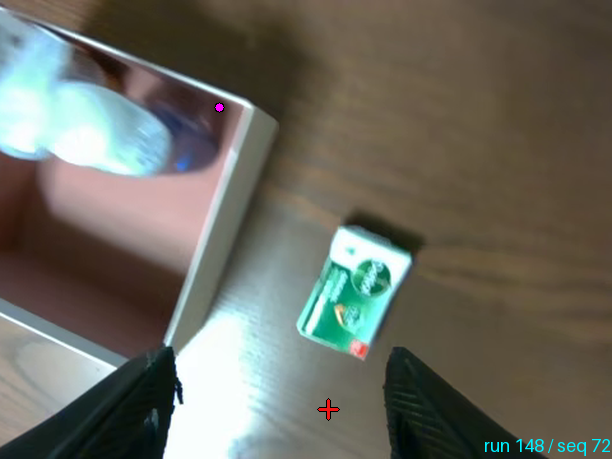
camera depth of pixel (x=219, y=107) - 0.32 metres
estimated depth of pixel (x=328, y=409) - 0.35 metres
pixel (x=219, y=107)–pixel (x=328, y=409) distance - 0.26 metres
